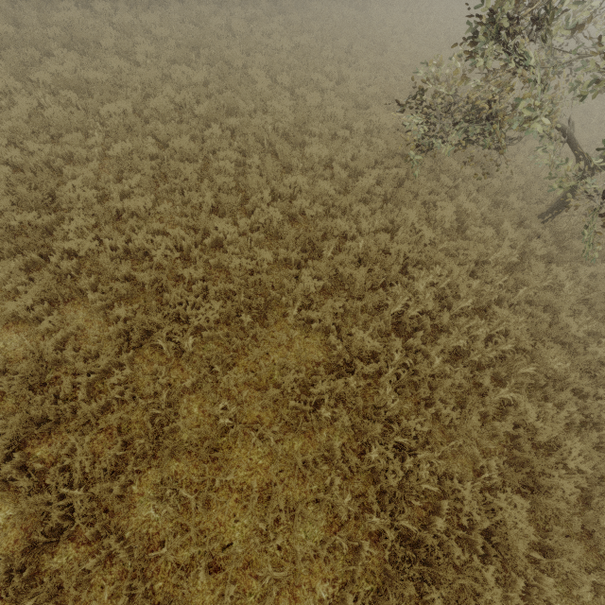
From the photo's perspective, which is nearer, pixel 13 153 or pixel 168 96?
pixel 13 153

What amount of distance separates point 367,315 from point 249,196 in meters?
4.52

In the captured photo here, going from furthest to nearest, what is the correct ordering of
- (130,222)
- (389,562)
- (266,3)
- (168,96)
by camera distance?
(266,3), (168,96), (130,222), (389,562)

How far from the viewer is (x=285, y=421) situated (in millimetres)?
5141

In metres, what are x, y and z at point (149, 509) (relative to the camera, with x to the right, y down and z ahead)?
(-2.19, 2.98, 4.35)

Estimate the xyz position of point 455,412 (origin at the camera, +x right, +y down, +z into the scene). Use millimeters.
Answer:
(2811, 2028, 5570)

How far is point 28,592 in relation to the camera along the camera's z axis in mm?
3559

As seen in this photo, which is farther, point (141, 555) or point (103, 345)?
point (103, 345)

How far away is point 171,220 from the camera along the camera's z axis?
7324 mm

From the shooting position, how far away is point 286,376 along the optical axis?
5230mm

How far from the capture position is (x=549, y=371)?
6367 mm

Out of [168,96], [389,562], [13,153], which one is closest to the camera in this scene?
[389,562]

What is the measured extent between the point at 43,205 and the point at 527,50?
9.75 meters

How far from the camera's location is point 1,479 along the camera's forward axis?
407 centimetres

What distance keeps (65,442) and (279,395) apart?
3.34m

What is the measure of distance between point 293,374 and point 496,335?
448cm

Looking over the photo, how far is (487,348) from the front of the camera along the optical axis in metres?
6.34

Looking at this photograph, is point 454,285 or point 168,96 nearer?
point 454,285

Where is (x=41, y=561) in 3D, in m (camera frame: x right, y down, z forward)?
(-3.35, 3.33, 3.88)

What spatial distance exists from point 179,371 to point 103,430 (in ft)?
4.56

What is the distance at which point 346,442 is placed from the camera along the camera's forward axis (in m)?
5.32

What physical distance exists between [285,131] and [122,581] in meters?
11.5

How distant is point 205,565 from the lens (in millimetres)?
4070
